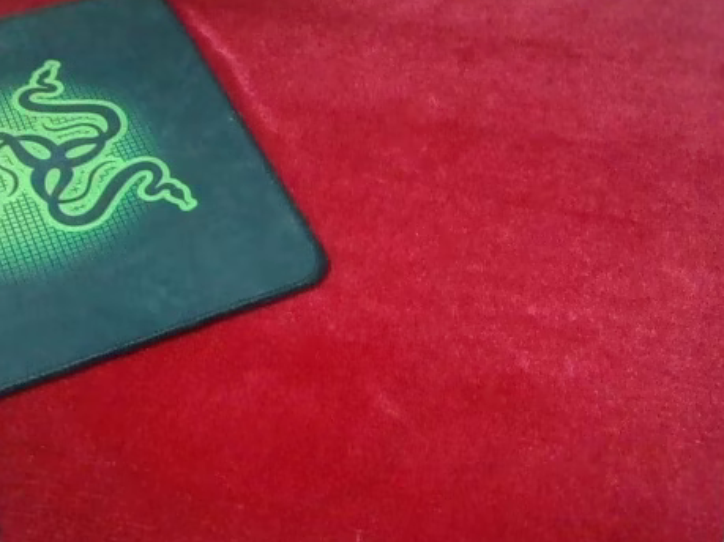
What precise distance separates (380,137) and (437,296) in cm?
11.6

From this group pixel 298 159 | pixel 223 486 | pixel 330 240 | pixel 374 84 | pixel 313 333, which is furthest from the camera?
pixel 374 84

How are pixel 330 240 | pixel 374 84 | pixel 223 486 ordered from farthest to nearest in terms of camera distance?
pixel 374 84 > pixel 330 240 > pixel 223 486

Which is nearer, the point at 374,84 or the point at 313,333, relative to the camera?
the point at 313,333

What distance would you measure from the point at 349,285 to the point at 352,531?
0.419 ft

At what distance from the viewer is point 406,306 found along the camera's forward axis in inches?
18.16

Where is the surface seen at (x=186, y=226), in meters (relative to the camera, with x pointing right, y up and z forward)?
(-0.089, 0.023, 0.488)

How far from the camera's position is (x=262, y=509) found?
392 millimetres

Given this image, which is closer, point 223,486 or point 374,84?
point 223,486

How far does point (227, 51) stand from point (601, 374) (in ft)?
0.98

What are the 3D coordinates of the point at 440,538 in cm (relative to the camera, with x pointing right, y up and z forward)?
(3.2, -10.7, 38.7)

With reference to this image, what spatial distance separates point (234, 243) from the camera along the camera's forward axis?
1.579 feet

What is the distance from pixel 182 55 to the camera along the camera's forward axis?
1.896ft

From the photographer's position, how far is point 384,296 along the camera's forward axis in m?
0.47

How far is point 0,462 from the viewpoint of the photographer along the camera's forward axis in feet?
1.32

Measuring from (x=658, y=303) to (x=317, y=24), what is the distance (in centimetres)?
27.5

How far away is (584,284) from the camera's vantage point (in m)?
0.47

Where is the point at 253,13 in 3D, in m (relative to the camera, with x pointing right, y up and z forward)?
(-0.069, 0.162, 0.608)

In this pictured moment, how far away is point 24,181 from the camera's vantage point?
0.51 meters

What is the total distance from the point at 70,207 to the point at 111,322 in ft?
0.27

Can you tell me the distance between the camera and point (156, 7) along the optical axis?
60.9 centimetres

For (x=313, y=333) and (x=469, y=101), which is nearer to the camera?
(x=313, y=333)

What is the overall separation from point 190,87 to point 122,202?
0.318 feet
